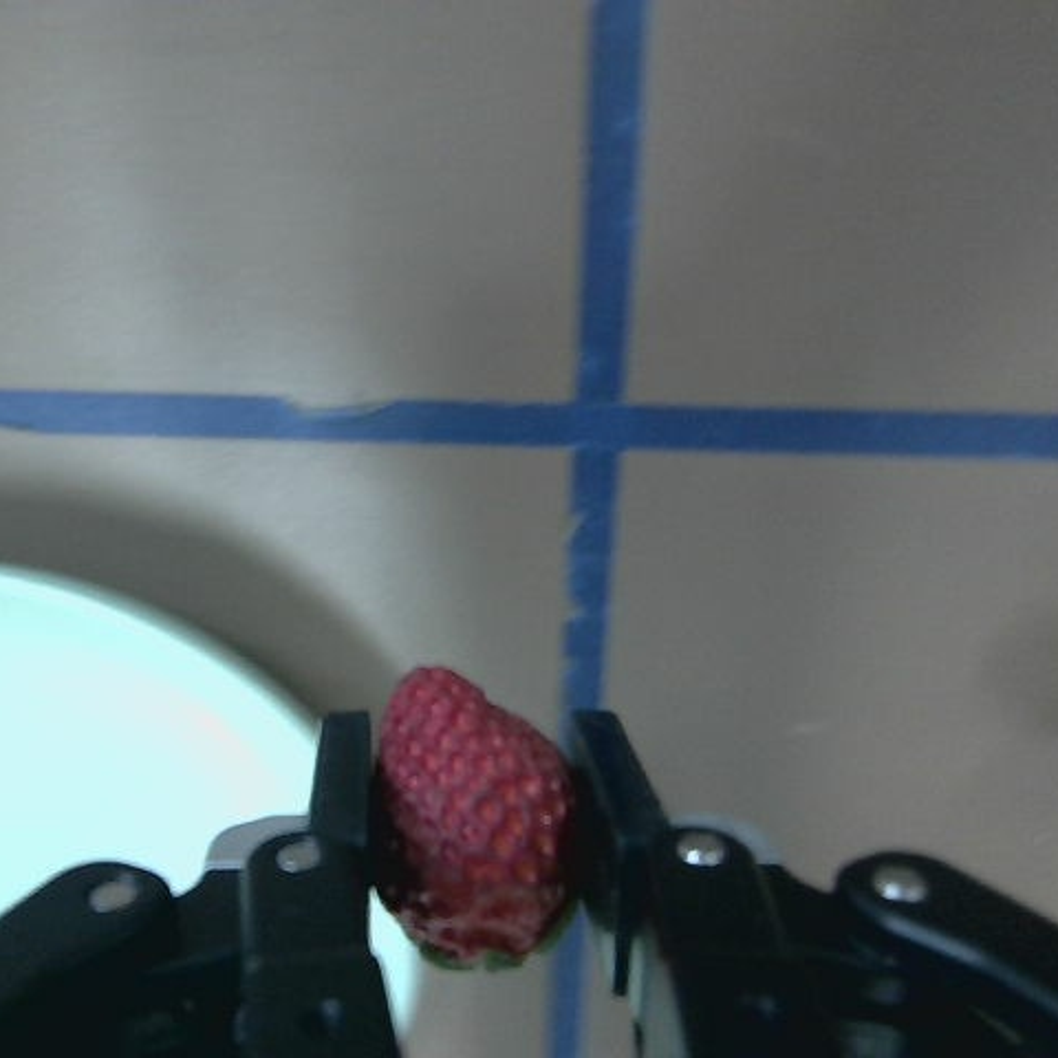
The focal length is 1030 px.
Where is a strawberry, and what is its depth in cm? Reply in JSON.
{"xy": [472, 787], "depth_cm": 12.8}
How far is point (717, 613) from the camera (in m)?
0.223
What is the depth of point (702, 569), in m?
0.218
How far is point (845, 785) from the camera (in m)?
0.239
